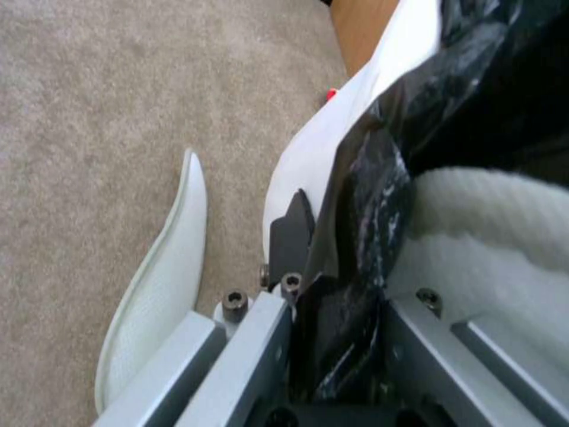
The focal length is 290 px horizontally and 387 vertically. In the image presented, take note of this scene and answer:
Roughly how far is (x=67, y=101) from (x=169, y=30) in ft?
0.73

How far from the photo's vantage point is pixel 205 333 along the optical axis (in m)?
0.11

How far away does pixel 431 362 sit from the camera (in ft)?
0.32

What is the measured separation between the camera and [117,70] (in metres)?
0.47

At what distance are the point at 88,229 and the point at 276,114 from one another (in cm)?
37.3

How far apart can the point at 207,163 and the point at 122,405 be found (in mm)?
409

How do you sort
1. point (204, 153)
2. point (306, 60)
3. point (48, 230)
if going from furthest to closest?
point (306, 60), point (204, 153), point (48, 230)

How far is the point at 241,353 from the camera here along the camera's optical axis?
9.8 cm

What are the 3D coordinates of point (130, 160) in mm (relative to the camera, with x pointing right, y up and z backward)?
(-221, 55, -415)

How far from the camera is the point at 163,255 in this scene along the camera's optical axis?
0.979ft

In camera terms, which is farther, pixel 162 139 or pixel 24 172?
pixel 162 139

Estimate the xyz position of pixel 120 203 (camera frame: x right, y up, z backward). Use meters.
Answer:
(-0.218, 0.008, -0.384)

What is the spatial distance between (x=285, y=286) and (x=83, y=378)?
0.28 meters

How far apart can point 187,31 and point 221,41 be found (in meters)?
0.07

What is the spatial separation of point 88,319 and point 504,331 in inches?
14.58

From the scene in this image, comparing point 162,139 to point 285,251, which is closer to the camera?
point 285,251

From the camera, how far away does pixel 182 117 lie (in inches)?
19.25

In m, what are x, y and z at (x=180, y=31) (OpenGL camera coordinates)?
(-0.204, 0.267, -0.569)

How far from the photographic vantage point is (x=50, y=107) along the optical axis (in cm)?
39.5

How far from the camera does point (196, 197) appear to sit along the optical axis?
0.38 metres

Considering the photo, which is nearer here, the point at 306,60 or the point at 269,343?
the point at 269,343

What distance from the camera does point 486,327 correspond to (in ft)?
0.34

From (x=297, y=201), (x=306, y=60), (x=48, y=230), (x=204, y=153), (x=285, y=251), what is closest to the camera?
(x=285, y=251)
